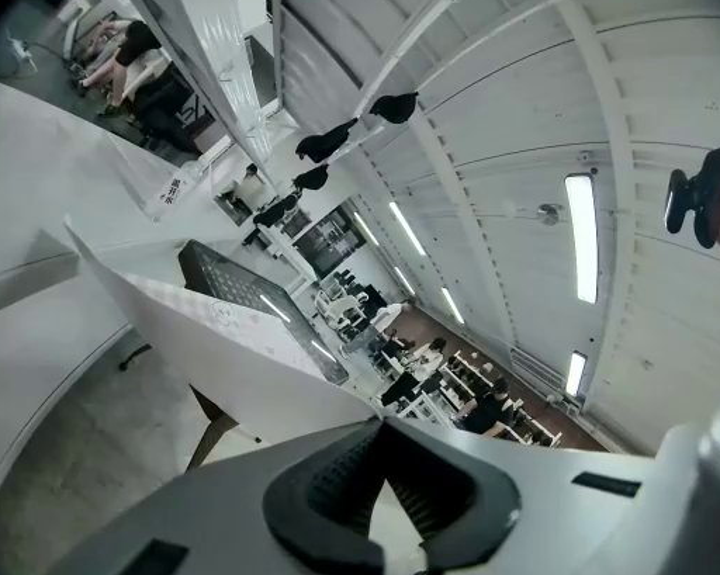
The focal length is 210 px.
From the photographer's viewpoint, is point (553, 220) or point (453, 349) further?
point (453, 349)

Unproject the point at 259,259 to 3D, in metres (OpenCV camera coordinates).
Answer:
(-1.652, -0.478, 3.368)

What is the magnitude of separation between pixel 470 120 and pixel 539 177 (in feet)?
2.53

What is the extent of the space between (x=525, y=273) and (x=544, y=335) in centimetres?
111.8

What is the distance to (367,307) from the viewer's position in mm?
3811

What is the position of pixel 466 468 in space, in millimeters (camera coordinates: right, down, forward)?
(34, 59, 50)

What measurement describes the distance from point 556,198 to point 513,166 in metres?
0.45

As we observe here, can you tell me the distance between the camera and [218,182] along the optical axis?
1369 mm

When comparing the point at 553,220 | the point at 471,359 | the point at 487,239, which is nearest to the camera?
the point at 553,220

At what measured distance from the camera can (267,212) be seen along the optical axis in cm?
138.6

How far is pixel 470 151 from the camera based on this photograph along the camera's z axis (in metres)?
1.73

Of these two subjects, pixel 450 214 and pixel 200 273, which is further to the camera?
pixel 450 214

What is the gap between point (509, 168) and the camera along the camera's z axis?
1.50 m

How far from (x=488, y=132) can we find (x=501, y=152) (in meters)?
0.20

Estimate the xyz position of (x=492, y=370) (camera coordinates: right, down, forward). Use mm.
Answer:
(2439, 1503, 3293)

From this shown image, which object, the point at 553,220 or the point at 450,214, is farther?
the point at 450,214

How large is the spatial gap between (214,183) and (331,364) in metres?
1.56

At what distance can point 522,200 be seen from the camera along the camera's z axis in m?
1.60

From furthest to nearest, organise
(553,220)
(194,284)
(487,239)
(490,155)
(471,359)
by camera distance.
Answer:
(471,359) > (487,239) > (490,155) > (553,220) > (194,284)

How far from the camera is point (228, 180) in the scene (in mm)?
1358

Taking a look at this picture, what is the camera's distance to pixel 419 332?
3.63m

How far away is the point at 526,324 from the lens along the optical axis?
2.58 meters

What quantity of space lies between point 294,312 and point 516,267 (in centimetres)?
250.2
